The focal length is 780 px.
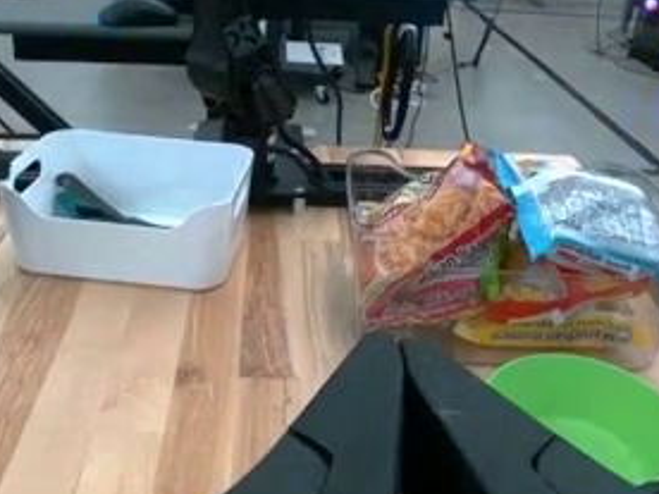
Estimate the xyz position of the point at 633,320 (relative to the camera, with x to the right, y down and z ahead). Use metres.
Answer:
(0.225, 0.055, 0.575)

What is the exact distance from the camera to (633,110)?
4.109 metres

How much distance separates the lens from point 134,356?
1.825 ft

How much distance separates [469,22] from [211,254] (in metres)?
5.180

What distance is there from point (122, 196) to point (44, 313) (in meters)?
0.169

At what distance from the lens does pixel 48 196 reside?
2.308 feet

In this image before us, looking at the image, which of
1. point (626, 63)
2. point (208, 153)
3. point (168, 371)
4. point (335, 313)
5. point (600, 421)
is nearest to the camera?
point (600, 421)

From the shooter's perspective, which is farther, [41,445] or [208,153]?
[208,153]

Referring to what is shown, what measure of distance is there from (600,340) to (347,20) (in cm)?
80.4

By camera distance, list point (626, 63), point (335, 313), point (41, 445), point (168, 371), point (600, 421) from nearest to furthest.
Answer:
point (41, 445)
point (600, 421)
point (168, 371)
point (335, 313)
point (626, 63)

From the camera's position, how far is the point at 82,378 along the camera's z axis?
1.739 feet

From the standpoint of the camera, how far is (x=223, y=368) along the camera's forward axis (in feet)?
1.812

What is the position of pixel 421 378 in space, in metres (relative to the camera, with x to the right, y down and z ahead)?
(0.011, 0.015, 0.089)

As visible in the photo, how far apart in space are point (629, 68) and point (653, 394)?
4.960 metres

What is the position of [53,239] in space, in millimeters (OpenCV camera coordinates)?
(-222, -6, 625)

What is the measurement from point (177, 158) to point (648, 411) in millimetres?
450

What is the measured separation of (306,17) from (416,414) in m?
1.203

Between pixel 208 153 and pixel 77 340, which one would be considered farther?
pixel 208 153

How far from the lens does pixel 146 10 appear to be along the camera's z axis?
1.193 metres

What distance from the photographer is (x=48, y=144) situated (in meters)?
0.707

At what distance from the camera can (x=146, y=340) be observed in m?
0.575

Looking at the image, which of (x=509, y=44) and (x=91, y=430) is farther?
(x=509, y=44)

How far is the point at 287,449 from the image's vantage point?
7.2cm
